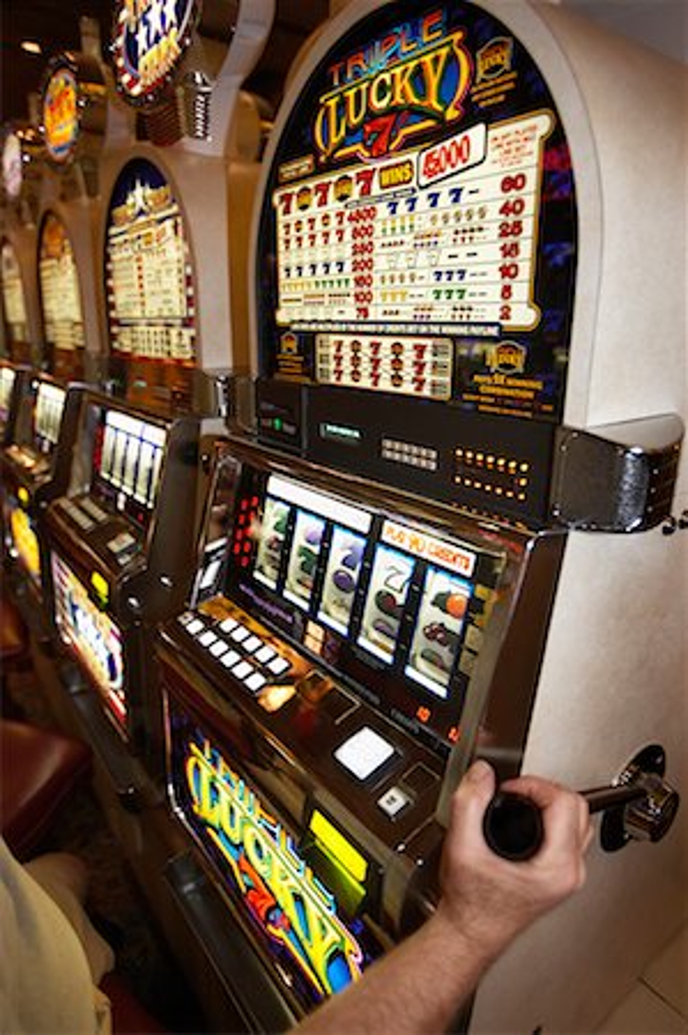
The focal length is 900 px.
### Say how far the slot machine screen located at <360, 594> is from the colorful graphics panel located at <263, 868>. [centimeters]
28.1 centimetres

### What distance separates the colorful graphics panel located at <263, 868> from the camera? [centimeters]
86.2 centimetres

